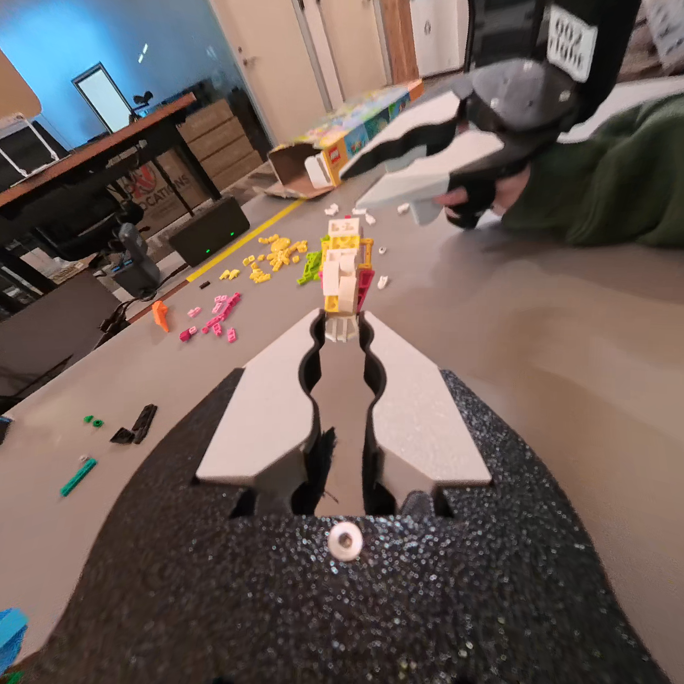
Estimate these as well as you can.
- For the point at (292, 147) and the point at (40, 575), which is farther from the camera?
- the point at (292, 147)
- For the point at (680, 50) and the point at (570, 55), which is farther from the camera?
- the point at (680, 50)
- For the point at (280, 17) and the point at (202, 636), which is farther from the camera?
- the point at (280, 17)
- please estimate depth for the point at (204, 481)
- about 6.3 centimeters
